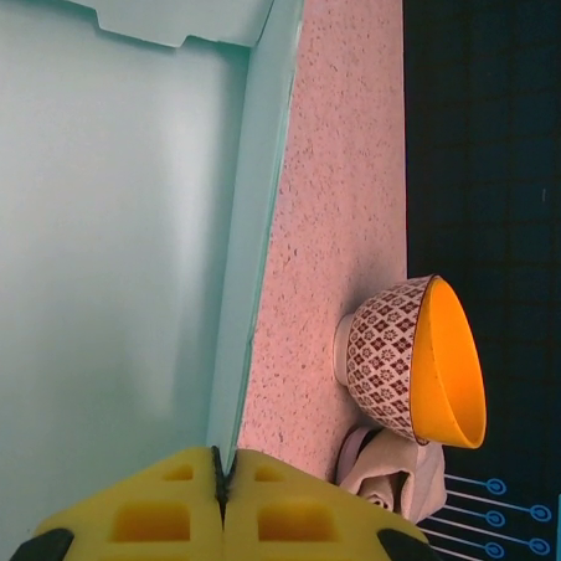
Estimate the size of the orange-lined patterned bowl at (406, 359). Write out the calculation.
Real size ≈ 9.9 cm
Edge pixels: (387, 290), (425, 442)
Apparent size = √((425 - 387)² + (442 - 290)²) = 157 px
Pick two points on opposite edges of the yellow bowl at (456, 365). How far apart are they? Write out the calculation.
Real size ≈ 11.0 cm
Edge pixels: (448, 284), (448, 444)
Apparent size = 444 - 284 = 160 px
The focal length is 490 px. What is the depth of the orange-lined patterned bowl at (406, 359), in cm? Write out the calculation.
Distance = focal length · real size / apparent size = 490 · 9.9 / 157 = 30.9 cm
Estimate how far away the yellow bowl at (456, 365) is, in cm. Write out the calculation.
Distance = focal length · real size / apparent size = 490 · 11.0 / 160 = 33.7 cm
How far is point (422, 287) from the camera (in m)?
0.306
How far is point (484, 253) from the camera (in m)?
0.461
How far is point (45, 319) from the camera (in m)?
0.139
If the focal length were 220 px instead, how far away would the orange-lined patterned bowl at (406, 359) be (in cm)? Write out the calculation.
Distance = focal length · real size / apparent size = 220 · 9.9 / 157 = 13.9 cm
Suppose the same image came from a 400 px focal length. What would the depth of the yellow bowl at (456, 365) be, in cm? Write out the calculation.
Distance = focal length · real size / apparent size = 400 · 11.0 / 160 = 27.5 cm
